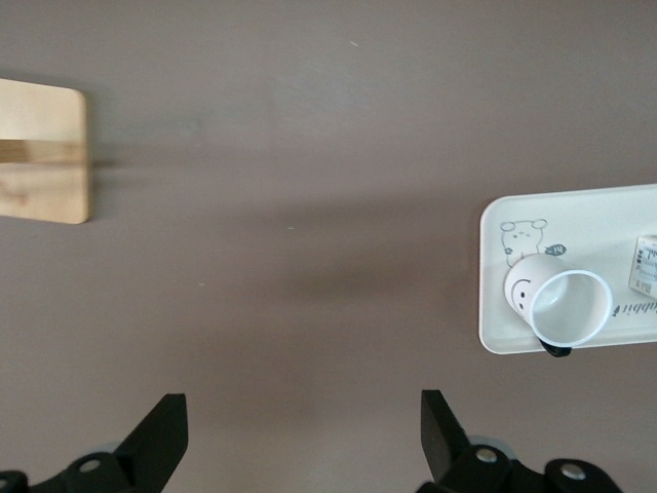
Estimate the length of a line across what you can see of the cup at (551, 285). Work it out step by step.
Actual span ~ 12.6 cm
Edges: (527, 255), (593, 336)
Span in the image = sqrt((593 - 527)**2 + (336 - 255)**2) = 104 px
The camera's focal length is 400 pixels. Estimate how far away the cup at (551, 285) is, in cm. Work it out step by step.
Distance = focal length * actual span / span in the image = 400 * 12.6 / 104 = 48.5 cm
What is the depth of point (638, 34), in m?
0.45
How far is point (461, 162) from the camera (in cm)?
48.9
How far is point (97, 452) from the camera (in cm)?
11.0
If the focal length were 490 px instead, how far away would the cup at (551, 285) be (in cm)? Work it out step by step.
Distance = focal length * actual span / span in the image = 490 * 12.6 / 104 = 59.4 cm
